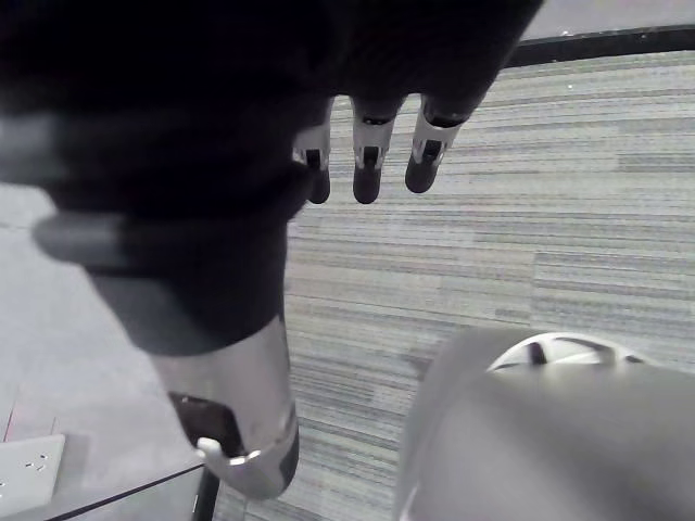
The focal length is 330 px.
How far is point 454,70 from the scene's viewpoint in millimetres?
64

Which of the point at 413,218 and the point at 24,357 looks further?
the point at 413,218

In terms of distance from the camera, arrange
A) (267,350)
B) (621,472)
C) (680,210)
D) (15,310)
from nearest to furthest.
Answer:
1. (267,350)
2. (621,472)
3. (15,310)
4. (680,210)

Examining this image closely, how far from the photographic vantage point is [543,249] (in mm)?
629

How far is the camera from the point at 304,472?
2.196 feet

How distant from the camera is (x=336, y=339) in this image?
728mm

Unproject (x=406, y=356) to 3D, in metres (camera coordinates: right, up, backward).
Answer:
(0.140, -0.170, -0.664)

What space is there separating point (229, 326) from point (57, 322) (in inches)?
18.54

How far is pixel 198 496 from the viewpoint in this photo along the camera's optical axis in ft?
2.06

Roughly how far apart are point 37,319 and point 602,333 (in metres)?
0.82

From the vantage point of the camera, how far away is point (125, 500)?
489 millimetres

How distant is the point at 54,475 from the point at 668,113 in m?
1.14

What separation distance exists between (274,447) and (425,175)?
0.469 feet

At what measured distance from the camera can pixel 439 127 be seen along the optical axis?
0.422 feet

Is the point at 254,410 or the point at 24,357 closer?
the point at 254,410

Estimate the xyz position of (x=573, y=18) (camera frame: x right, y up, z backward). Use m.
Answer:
(0.386, 0.415, -0.526)

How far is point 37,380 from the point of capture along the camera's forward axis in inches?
15.00

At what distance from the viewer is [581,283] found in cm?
59.1

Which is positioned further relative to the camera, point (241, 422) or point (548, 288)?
point (548, 288)

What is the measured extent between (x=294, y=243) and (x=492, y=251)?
0.46 metres

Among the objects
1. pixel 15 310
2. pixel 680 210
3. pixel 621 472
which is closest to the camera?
pixel 621 472

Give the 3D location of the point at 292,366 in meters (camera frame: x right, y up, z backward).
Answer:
(-0.102, -0.213, -0.747)
